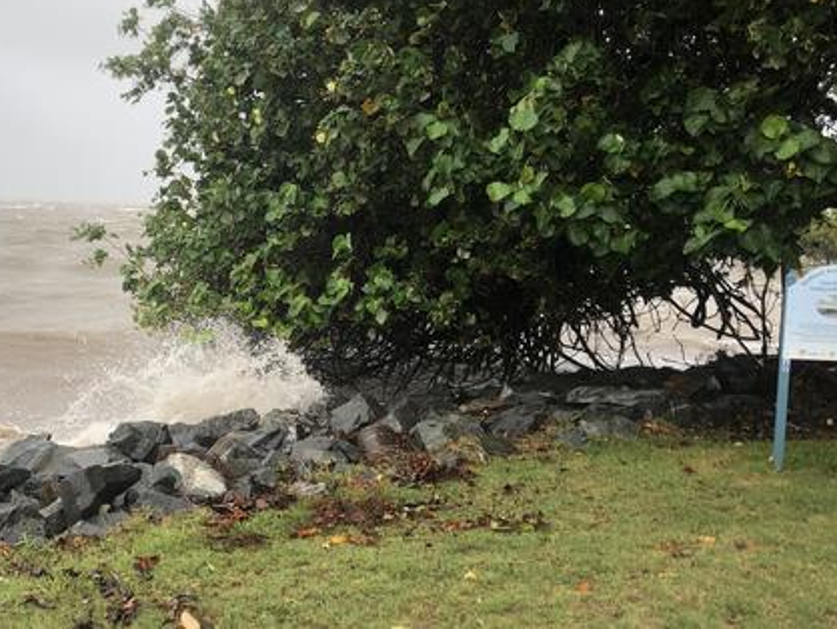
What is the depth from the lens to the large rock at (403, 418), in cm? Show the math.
Opposite edges: (416, 400), (391, 429)
Physical span across the line of sight ≈ 32.4 cm
Span in pixels = √((416 − 391)² + (429 − 400)²) = 38 px
Focal length ≈ 1040 px
Distance = focal length × physical span / span in pixels = 1040 × 32.4 / 38 = 886.7 cm
